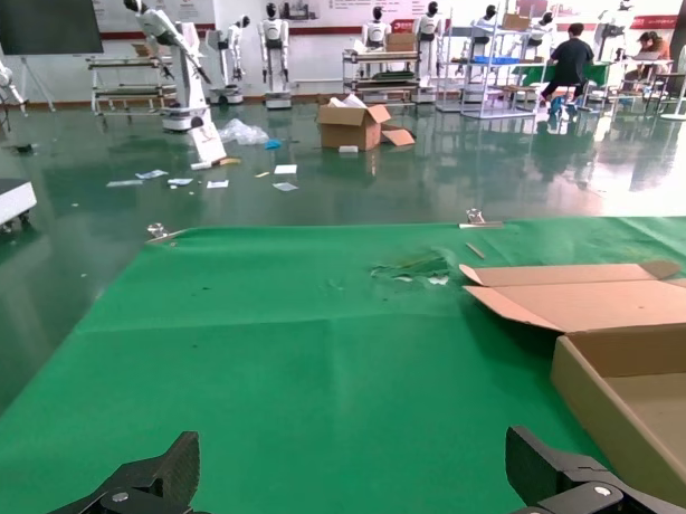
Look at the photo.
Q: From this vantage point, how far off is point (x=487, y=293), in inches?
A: It's about 22 in away.
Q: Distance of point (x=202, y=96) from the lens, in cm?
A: Looks like 477 cm.
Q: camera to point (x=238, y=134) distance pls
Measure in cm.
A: About 420 cm from the camera.
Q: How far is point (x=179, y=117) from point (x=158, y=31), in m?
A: The distance is about 0.81 m.
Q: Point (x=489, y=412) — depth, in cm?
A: I'd estimate 42 cm.
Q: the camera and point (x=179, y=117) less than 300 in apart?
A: Yep.
